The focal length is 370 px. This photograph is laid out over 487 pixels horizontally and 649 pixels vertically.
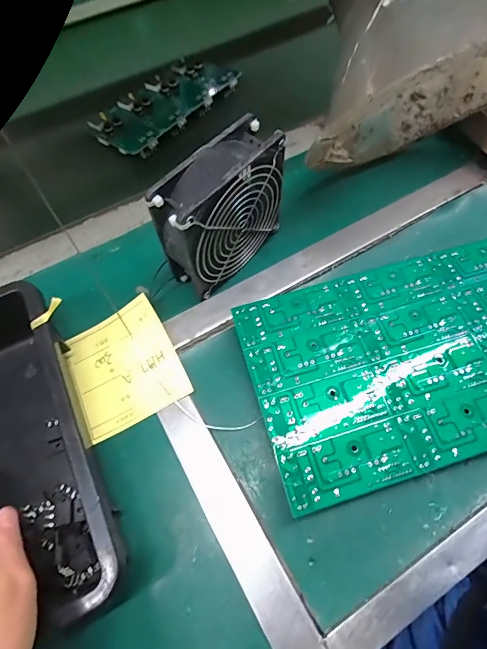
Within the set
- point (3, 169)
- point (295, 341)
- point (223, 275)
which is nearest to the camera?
point (295, 341)

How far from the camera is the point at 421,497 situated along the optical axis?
279mm

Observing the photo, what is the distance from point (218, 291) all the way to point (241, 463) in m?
0.163

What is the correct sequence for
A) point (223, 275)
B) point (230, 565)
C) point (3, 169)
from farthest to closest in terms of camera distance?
point (3, 169)
point (223, 275)
point (230, 565)

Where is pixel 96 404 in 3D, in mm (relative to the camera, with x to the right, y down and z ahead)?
(-127, 70, 327)

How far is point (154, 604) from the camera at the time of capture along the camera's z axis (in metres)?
0.261

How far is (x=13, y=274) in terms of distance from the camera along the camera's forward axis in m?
0.395

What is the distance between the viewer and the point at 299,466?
0.884 feet

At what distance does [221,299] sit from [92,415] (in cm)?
15.4

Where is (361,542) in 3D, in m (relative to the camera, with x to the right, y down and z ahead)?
(0.088, 0.163, 0.269)

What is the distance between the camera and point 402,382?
0.292 meters

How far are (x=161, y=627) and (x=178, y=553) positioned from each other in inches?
1.73

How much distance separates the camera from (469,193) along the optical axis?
401 millimetres

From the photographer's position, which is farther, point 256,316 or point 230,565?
point 256,316

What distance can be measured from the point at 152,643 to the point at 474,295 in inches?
14.65

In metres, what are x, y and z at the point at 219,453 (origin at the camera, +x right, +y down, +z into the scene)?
(-0.019, 0.104, 0.299)

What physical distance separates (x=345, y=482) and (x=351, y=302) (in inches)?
6.02

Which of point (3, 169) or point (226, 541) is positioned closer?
point (226, 541)

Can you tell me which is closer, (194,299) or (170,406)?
(170,406)

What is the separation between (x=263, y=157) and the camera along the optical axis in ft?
0.948

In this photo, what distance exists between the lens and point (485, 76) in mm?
346

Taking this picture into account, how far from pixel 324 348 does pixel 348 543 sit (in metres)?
0.149

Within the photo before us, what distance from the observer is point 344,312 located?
1.064 ft
